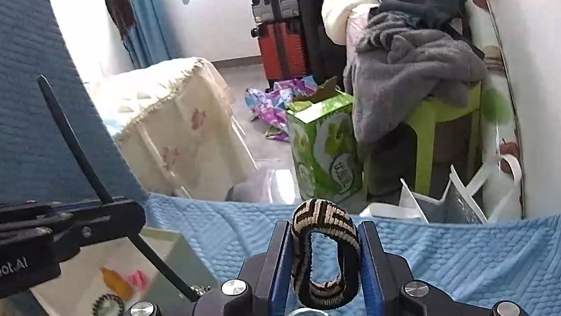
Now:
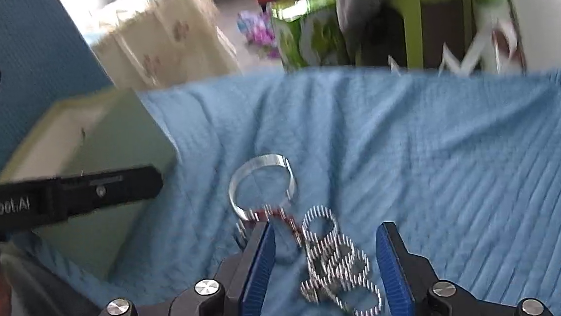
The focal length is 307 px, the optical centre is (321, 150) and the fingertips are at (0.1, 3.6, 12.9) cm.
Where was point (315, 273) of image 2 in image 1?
out of view
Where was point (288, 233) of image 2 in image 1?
out of view
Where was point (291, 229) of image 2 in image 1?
out of view
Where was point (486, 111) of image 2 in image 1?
[491, 263]
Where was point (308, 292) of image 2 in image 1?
out of view
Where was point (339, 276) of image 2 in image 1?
out of view
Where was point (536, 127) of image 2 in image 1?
[531, 273]
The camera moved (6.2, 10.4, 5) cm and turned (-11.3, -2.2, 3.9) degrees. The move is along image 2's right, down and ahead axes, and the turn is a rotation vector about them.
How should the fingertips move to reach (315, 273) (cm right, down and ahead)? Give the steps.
Same point in image 1: out of view, so can't triangulate
Depth by eye: about 20.6 cm
Right of the camera: about -0.4 cm
Down from the camera: about 8.7 cm
From the fingertips = (right, down, depth) - fingertips = (-0.4, 8.7, 20.6) - (0.1, 3.6, 12.9) = (-0.5, 5.1, 7.7) cm
Would the fingertips close on that exact spot? no
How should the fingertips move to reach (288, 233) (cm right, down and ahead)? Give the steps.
Same point in image 1: out of view, so can't triangulate
Depth by eye: about 23.8 cm
Right of the camera: about -2.6 cm
Down from the camera: about 6.6 cm
From the fingertips = (right, down, depth) - fingertips = (-2.6, 6.6, 23.8) - (0.1, 3.6, 12.9) = (-2.7, 3.0, 10.9) cm
Would the fingertips close on that exact spot? no
